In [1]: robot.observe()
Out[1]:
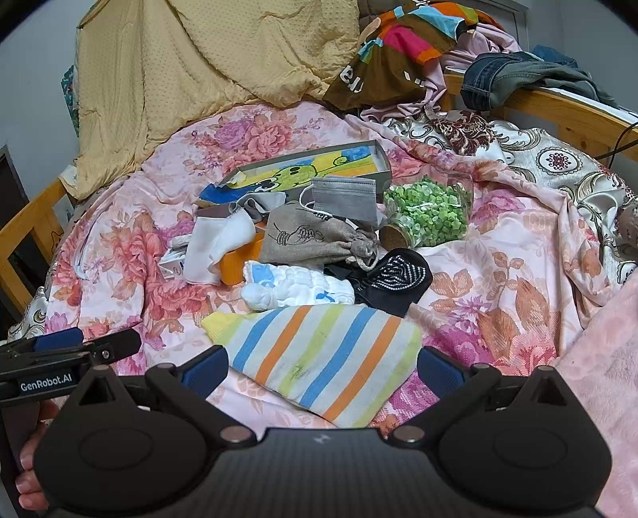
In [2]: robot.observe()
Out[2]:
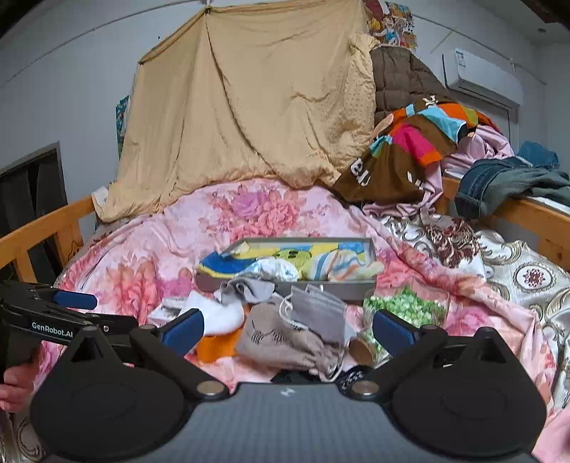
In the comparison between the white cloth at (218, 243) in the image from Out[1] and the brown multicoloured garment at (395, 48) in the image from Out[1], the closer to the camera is the white cloth.
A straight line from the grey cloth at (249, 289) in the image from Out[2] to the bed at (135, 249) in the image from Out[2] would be 30.9 cm long.
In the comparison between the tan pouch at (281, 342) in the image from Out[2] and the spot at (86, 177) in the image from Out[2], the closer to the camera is the tan pouch at (281, 342) in the image from Out[2].
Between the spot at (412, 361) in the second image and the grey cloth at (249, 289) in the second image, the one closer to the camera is the spot at (412, 361) in the second image.
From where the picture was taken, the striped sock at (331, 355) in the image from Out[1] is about 23.8 cm away.
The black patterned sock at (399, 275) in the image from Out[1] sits 32.6 cm from the camera.
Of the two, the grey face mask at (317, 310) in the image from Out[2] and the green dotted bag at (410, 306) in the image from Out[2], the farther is the green dotted bag.
